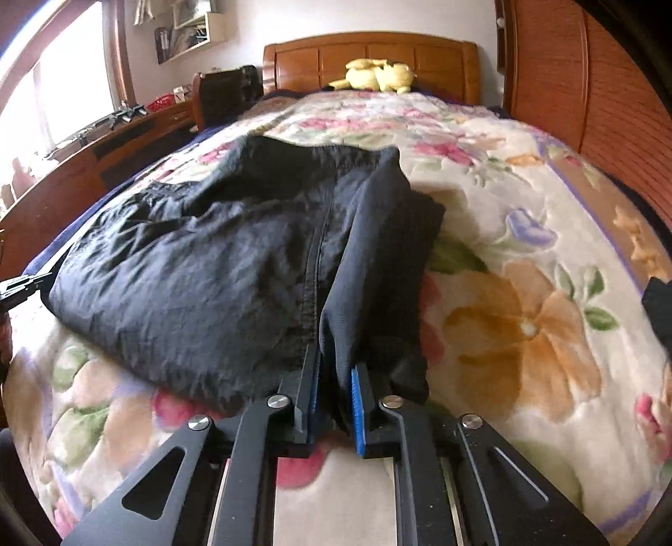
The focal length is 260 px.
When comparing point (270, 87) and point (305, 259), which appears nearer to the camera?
point (305, 259)

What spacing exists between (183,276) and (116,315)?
71mm

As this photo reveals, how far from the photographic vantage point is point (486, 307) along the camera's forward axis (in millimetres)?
195

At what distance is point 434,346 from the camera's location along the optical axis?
173mm

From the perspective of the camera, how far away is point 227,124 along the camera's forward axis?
108.1 cm

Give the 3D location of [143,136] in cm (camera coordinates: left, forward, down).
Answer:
(110.4, 105.4, -88.5)

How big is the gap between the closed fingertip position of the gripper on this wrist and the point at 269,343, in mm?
41

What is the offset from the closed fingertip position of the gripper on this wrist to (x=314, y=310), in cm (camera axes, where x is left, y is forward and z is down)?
(1.2, 2.5, -2.4)

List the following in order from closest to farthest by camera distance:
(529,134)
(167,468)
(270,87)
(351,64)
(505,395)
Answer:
(167,468) → (505,395) → (529,134) → (351,64) → (270,87)

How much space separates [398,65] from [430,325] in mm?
1584

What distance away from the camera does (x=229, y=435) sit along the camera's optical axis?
2.61 inches

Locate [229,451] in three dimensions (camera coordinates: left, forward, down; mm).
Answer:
(30, 62, 46)

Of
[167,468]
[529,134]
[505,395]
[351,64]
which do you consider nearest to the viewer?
[167,468]

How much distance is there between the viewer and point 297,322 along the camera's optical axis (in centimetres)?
15.1

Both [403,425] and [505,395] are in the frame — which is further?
[505,395]

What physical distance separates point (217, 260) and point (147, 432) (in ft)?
0.461

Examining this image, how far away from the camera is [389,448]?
0.065 metres

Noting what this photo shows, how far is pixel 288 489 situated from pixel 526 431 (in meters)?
0.149

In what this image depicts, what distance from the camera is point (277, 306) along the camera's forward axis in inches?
6.17

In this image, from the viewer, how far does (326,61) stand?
4.165ft

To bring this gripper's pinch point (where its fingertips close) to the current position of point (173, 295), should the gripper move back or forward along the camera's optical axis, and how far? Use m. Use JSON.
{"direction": "forward", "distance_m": 0.037}

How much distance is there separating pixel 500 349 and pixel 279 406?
0.549ft

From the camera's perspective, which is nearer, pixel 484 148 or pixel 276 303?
pixel 276 303

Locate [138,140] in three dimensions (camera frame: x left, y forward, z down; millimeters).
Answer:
(1115, 1034, -848)

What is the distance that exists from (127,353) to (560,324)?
1.170ft

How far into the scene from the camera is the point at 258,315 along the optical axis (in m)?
0.153

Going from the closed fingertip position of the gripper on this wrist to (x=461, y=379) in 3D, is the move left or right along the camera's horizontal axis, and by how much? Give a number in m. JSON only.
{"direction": "right", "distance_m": 0.083}
